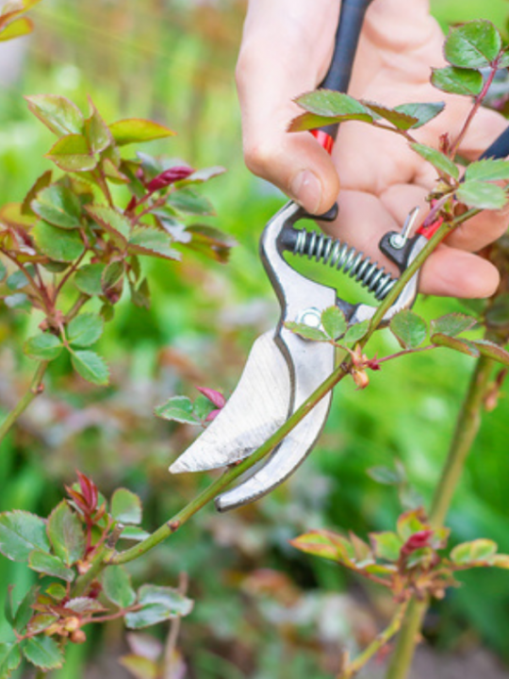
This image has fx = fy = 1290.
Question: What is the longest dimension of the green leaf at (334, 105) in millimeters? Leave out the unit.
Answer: 20

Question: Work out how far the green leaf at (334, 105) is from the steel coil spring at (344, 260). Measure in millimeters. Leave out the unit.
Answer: 74

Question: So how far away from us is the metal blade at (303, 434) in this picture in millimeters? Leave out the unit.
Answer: 369

